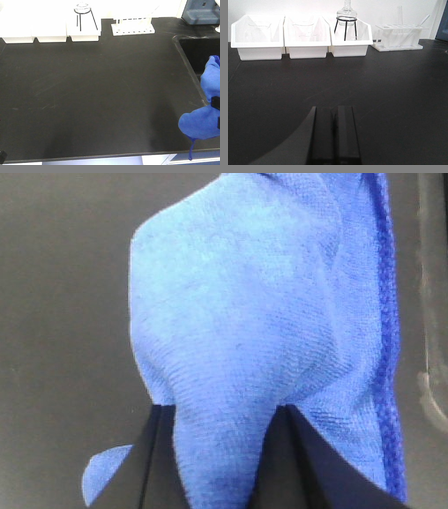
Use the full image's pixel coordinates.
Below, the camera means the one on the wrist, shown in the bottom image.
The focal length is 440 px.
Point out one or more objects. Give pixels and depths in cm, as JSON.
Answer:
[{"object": "blue cloth", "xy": [268, 299], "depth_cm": 11.6}]

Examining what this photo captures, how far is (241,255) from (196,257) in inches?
0.47

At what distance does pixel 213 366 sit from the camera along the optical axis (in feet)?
0.35

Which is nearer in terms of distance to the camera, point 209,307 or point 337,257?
point 209,307

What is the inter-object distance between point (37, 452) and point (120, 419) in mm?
68

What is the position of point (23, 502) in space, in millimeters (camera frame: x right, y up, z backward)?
(-149, -120, -334)

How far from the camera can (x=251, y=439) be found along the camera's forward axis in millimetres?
100

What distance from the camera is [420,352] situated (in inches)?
14.36

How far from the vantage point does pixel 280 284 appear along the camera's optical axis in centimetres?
11.8

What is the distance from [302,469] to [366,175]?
114 millimetres

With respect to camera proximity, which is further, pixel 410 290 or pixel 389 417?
pixel 410 290

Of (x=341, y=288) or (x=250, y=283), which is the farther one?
(x=341, y=288)

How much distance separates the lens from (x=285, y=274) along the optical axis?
119 mm

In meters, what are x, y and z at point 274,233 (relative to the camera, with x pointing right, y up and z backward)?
(0.014, 0.030, -0.120)

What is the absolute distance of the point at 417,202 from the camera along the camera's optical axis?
0.46 m

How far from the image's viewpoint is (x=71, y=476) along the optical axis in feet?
1.11

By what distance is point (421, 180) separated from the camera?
476mm

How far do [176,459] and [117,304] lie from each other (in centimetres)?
34.7
